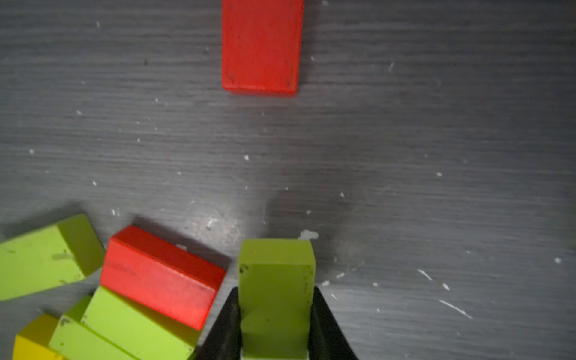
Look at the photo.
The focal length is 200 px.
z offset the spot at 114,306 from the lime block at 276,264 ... 35 millimetres
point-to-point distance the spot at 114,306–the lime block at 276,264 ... 100 millimetres
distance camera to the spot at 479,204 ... 92 millimetres
